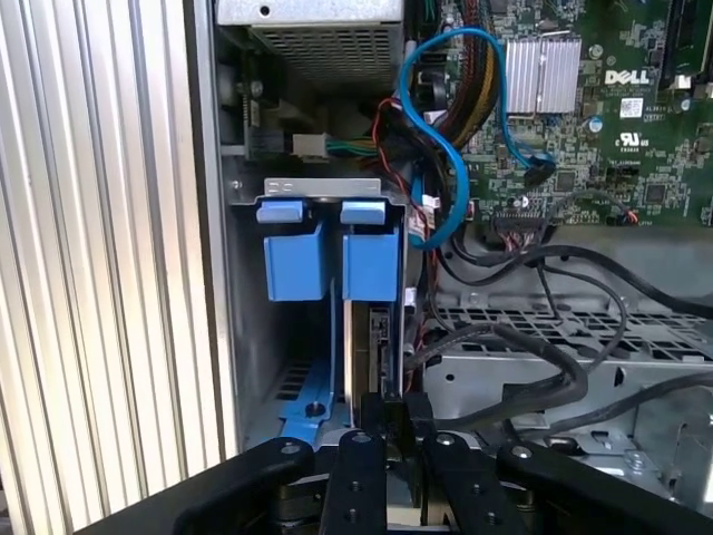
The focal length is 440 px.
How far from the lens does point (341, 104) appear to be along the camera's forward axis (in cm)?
28.1

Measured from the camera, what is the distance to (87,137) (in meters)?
0.323

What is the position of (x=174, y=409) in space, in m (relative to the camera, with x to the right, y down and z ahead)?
(-0.157, 0.117, 0.375)

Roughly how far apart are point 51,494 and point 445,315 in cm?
40.0

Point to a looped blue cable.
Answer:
(460, 181)

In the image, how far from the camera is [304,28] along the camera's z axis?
0.147 metres

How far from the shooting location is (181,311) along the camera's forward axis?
353 millimetres

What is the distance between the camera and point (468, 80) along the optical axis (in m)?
0.218

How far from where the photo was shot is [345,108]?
281 mm

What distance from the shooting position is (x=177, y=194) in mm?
329

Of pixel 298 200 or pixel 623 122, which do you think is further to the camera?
pixel 623 122

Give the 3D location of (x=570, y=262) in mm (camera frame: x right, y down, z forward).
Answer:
(151, -7, 309)

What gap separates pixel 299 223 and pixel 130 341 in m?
0.261

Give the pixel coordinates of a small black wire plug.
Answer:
[389, 414]

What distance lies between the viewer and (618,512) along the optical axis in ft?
0.262

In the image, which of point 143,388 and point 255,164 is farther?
point 143,388

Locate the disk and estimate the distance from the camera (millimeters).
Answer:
[365, 334], 182 millimeters

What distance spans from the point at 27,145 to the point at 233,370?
28.3 centimetres

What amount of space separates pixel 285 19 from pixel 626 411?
0.806 ft

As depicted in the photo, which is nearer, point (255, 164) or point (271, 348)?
point (255, 164)
